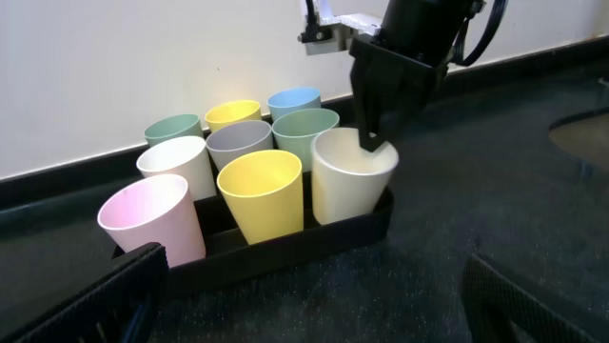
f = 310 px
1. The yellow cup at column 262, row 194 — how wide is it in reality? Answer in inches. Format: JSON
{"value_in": 2.6}
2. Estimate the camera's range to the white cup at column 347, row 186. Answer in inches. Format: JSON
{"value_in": 10.3}
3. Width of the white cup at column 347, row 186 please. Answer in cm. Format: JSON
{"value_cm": 6.9}
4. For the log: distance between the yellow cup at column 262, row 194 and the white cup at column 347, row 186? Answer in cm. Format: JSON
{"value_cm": 7.3}
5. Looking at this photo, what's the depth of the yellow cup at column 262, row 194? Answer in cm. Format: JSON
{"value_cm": 24.4}
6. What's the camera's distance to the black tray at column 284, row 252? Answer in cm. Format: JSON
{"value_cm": 28.0}
